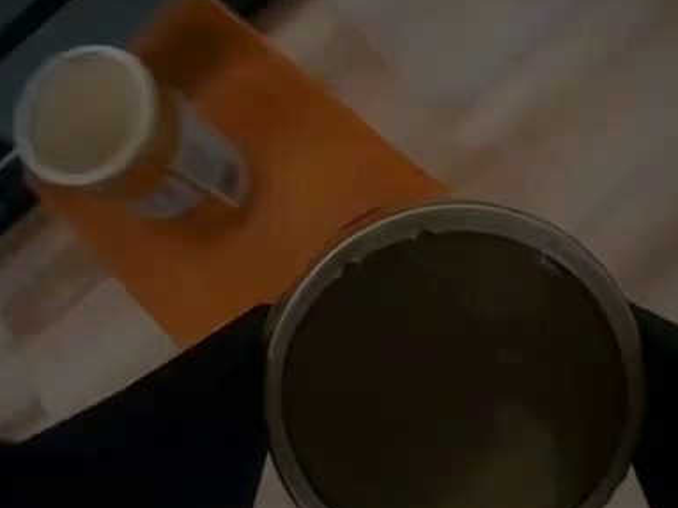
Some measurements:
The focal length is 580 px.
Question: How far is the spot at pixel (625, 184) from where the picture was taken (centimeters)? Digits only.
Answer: 28.6

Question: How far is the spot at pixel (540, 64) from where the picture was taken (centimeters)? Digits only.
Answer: 30.7

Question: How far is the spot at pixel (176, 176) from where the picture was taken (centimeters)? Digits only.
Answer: 24.8

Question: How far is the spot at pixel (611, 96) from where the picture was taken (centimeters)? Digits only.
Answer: 29.5

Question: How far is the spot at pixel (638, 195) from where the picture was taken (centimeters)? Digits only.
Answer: 28.4

